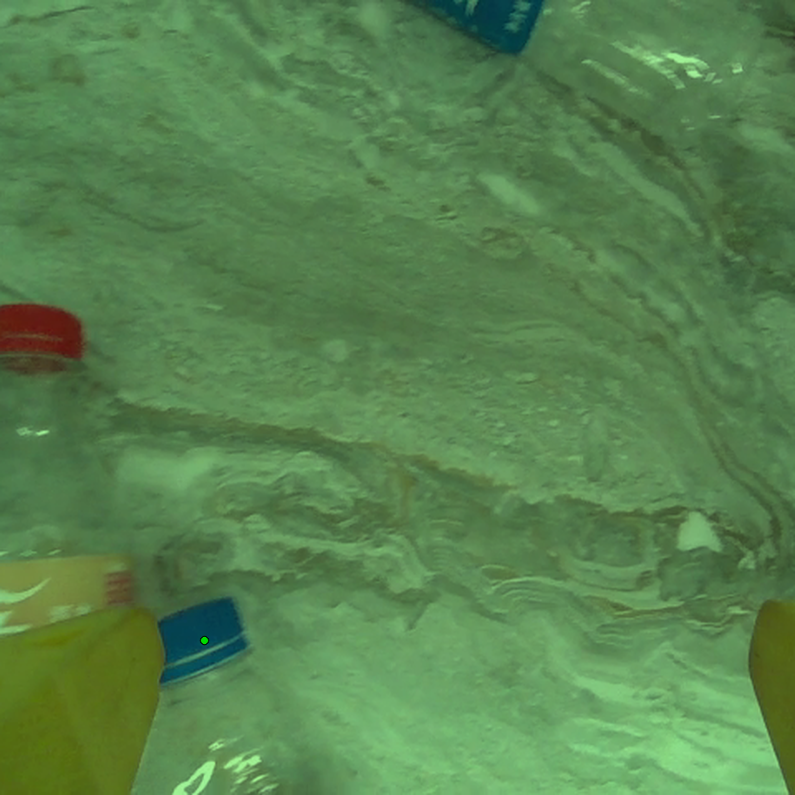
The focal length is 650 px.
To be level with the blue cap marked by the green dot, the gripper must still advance 8cm.
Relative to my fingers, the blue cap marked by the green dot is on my left.
